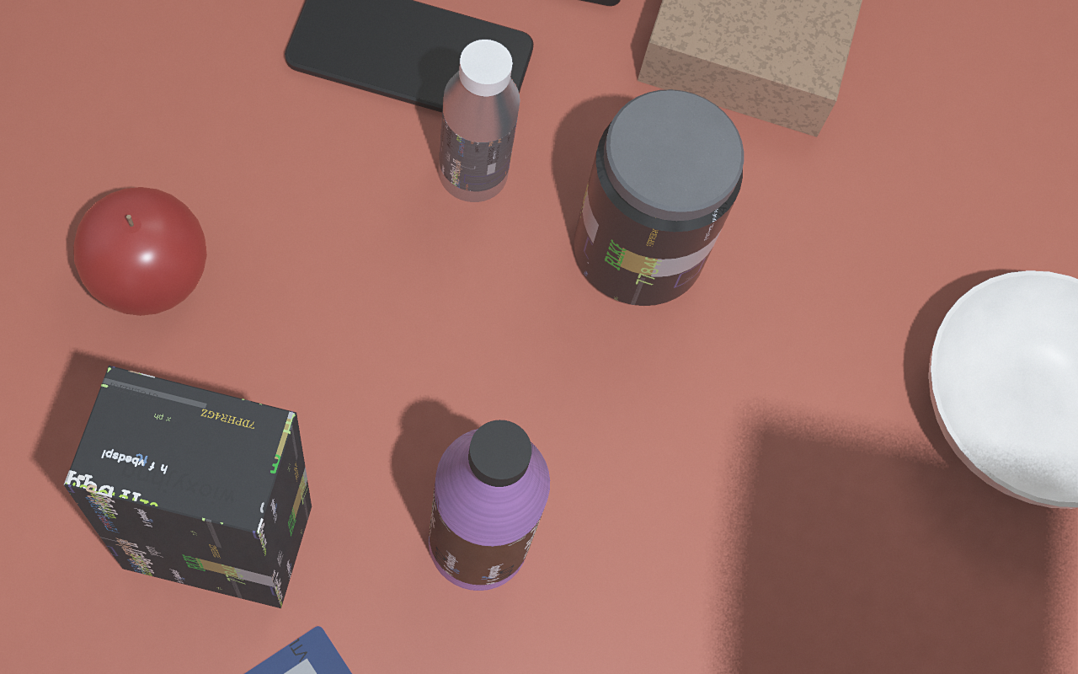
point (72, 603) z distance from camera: 82.8 cm
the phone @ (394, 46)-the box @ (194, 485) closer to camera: the box
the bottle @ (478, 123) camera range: 86.2 cm
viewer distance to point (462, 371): 90.5 cm
